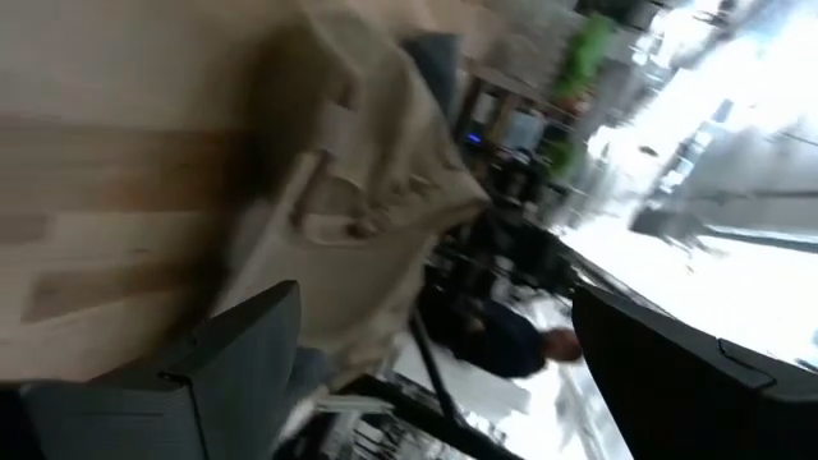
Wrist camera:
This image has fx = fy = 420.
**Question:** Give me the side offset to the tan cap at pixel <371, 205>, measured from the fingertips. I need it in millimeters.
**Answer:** My estimate is 41 millimeters to the left.

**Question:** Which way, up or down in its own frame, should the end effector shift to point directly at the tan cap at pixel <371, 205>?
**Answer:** Move the gripper down.

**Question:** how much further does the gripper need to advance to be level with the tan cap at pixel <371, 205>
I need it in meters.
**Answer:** About 0.200 meters along the axis.

